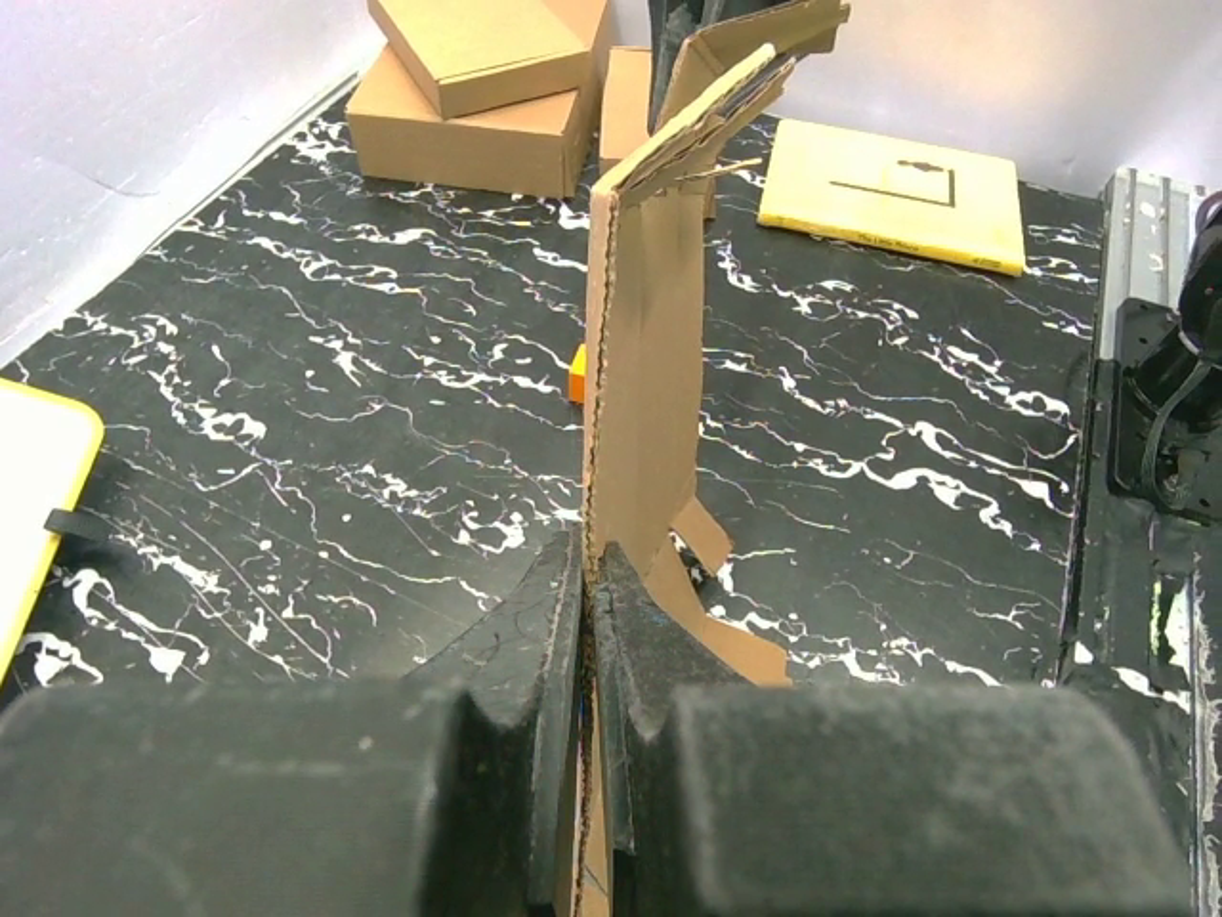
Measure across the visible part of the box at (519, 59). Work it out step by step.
Actual size ≈ 15.7 cm
Endpoints: (400, 59), (587, 59)
Size in pixels = 587 - 400 = 187 px
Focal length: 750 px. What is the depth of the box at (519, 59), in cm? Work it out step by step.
Depth = focal length × actual size / size in pixels = 750 × 15.7 / 187 = 63.0 cm
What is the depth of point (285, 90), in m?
0.702
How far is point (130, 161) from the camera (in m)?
0.584
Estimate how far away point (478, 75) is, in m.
0.584
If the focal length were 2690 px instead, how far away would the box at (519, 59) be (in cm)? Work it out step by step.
Depth = focal length × actual size / size in pixels = 2690 × 15.7 / 187 = 225.8 cm
